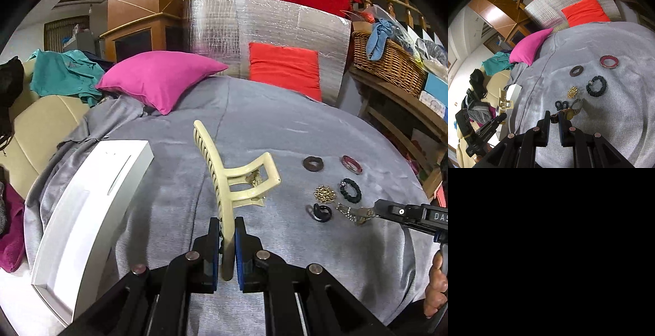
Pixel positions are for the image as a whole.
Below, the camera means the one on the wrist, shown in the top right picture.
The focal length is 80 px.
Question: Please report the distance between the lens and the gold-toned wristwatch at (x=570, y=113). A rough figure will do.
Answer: The depth of the gold-toned wristwatch at (x=570, y=113) is 5 inches.

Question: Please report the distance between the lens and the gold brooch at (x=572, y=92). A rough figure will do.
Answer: The depth of the gold brooch at (x=572, y=92) is 9 inches.

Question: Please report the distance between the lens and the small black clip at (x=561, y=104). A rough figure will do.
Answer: The depth of the small black clip at (x=561, y=104) is 8 inches.

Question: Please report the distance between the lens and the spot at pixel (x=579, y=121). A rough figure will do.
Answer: The depth of the spot at pixel (x=579, y=121) is 6 inches.

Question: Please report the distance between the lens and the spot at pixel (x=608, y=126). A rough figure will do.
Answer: The depth of the spot at pixel (x=608, y=126) is 4 inches.

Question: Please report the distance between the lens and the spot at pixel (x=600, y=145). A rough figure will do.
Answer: The depth of the spot at pixel (x=600, y=145) is 2 inches.

